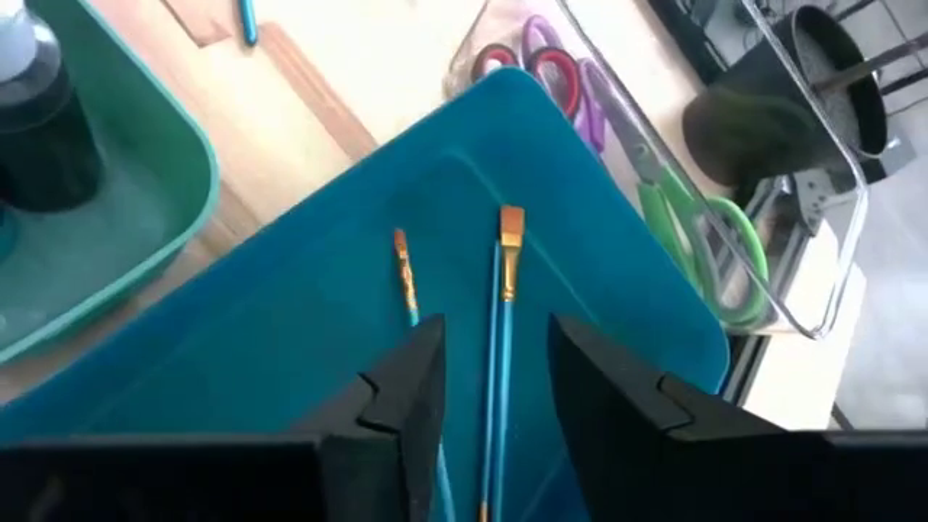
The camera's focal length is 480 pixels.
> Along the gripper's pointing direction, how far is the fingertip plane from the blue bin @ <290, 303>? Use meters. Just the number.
0.092
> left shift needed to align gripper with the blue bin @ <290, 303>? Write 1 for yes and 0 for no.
1
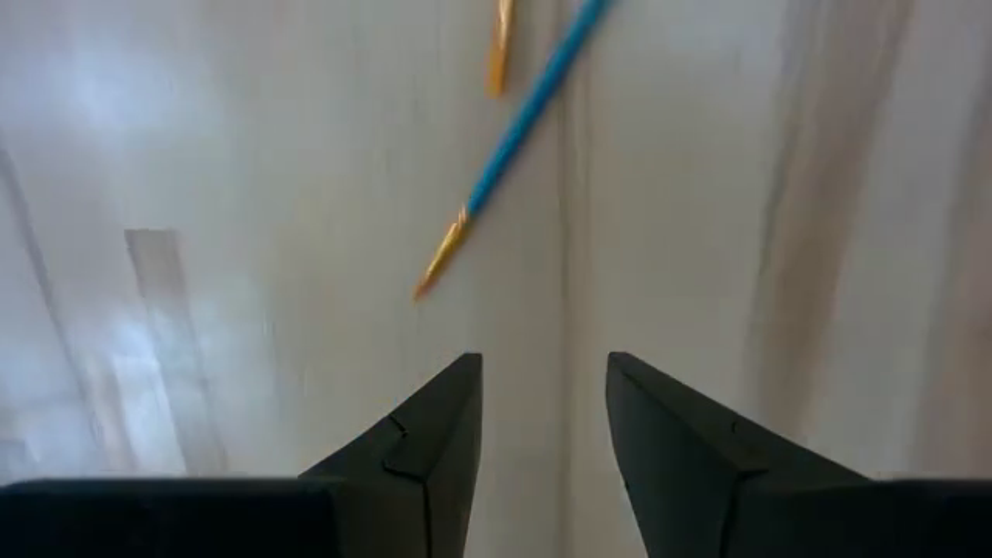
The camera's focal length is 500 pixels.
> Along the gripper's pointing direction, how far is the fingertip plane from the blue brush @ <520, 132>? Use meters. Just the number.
0.054
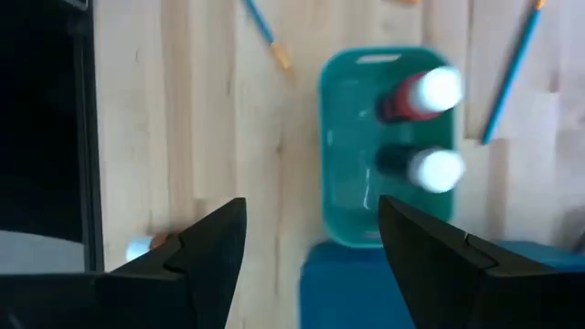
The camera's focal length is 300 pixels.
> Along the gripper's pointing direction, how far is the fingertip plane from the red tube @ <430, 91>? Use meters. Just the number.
0.093
